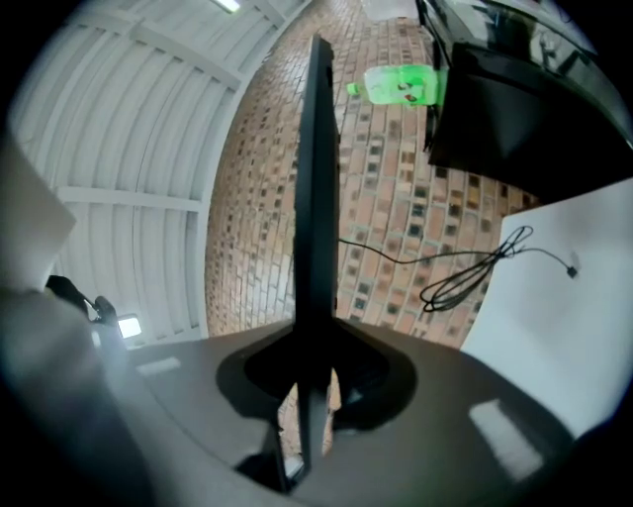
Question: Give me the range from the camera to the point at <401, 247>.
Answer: Approx. 18.6 inches

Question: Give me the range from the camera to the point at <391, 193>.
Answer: Approx. 18.9 inches

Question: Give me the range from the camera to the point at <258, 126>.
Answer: Approx. 32.2 inches

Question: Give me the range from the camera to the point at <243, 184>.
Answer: Approx. 34.0 inches

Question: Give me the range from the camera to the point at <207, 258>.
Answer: Approx. 45.0 inches

